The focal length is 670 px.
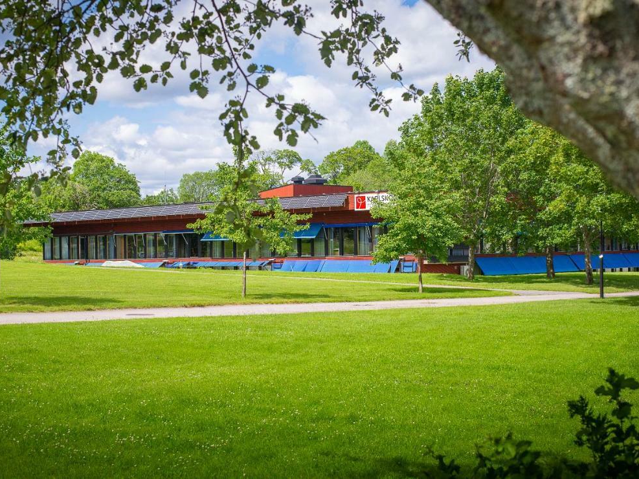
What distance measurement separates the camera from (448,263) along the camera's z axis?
140 ft

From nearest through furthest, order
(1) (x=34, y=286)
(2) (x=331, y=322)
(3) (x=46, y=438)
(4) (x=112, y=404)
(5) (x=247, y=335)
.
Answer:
(3) (x=46, y=438), (4) (x=112, y=404), (5) (x=247, y=335), (2) (x=331, y=322), (1) (x=34, y=286)

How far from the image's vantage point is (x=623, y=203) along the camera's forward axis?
22.1m

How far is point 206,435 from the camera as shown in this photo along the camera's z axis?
21.7 ft

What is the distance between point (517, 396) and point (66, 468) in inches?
208

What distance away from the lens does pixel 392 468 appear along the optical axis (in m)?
5.68

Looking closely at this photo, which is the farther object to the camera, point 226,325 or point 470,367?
point 226,325

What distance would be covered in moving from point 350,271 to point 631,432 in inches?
1617

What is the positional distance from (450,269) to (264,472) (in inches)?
1513

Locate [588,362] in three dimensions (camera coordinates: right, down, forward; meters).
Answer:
(4.10, 1.88, 10.41)

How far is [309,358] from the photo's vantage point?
10798 millimetres

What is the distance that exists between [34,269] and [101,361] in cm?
3072

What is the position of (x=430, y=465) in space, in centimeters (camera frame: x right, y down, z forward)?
(93, 190, 567)

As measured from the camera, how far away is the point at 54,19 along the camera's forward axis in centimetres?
478

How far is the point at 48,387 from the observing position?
8.49 metres

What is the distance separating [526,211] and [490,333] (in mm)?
26326

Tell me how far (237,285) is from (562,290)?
14226mm

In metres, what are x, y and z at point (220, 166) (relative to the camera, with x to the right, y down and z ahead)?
(-3.40, -2.52, 22.98)

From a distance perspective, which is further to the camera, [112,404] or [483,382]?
[483,382]

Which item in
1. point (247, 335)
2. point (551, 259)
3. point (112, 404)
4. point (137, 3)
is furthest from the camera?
point (551, 259)

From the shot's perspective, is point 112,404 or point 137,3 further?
point 112,404

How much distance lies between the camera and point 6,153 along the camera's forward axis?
1899cm

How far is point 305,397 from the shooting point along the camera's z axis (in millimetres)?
8210
